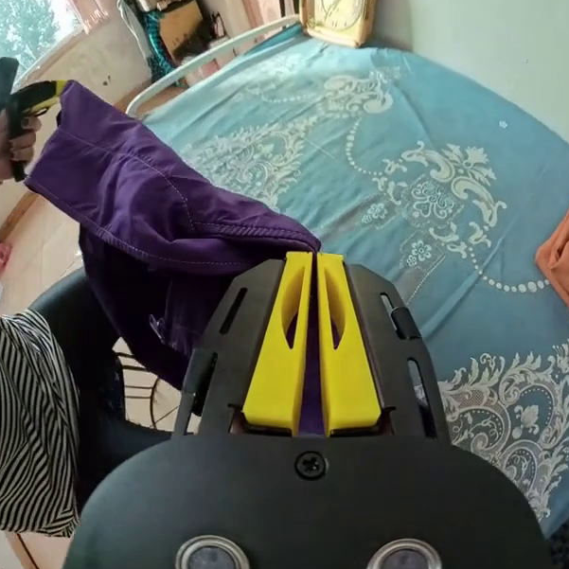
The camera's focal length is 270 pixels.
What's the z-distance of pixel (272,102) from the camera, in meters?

It's roughly 0.682 meters from the lens.

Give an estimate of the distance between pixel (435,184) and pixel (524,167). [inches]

Around 9.5 inches.

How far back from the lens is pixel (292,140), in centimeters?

59.2 centimeters from the camera.

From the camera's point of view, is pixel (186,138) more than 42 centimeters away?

Yes

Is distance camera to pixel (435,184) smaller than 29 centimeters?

No

